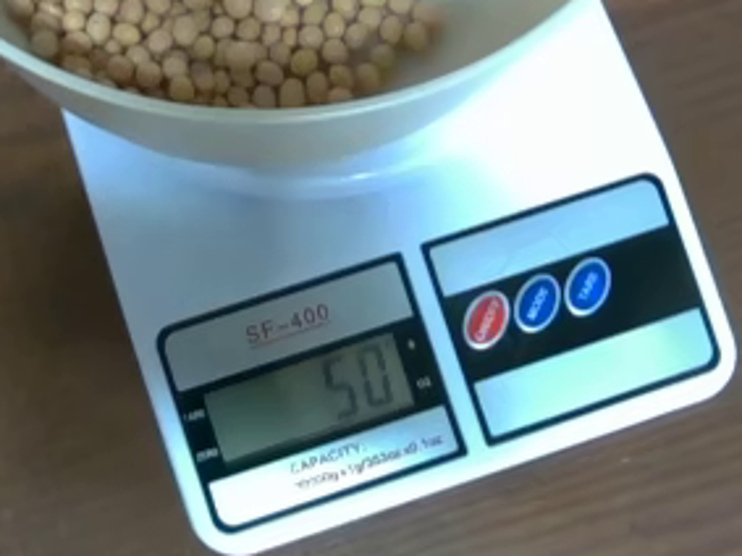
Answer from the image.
From the image, estimate how long the display at [329, 392] really is. Use millimetres. A rough figure will do. Return JSON. -> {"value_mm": 51}
How far should the jaws open to grab the display at [329, 392]? Use millimetres. A rough figure will do. Return JSON. -> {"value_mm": 19}
Quick one: depth of the scale at [418, 313]? Use millimetres. A rough figure will do. Return JSON. -> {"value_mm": 222}
